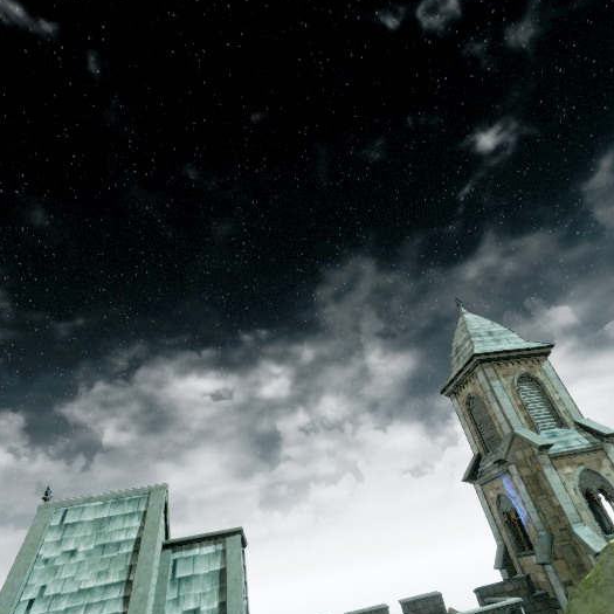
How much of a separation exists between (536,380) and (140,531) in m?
23.3

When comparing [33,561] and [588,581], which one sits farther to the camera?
[33,561]

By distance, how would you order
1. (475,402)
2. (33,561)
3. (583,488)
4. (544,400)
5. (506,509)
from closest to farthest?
1. (33,561)
2. (583,488)
3. (506,509)
4. (544,400)
5. (475,402)

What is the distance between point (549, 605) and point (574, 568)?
2.62 m

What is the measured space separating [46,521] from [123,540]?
3.79m

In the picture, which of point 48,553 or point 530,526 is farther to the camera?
point 530,526

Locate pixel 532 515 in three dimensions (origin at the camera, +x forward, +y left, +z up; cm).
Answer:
(1843, -1163, -1089)

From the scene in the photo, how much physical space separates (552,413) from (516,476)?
487cm

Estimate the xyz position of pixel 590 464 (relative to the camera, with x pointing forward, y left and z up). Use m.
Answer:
(19.00, -14.99, -8.55)

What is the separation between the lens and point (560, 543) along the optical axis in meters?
17.2

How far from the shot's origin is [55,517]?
54.9 ft

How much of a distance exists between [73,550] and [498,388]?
23.2 meters

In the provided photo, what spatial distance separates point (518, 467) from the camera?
19.5m

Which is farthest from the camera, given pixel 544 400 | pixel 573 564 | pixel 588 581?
pixel 544 400

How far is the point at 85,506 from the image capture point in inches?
676

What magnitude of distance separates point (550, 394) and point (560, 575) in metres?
9.60

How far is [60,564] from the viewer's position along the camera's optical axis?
15.0 metres

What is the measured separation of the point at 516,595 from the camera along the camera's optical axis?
17496mm

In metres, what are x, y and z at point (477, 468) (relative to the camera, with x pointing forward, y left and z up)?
(23.31, -11.03, -10.64)

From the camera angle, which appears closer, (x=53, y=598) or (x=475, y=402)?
(x=53, y=598)

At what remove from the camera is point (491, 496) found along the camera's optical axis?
21.7m

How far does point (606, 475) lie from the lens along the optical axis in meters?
18.7

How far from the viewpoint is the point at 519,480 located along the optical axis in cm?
1924
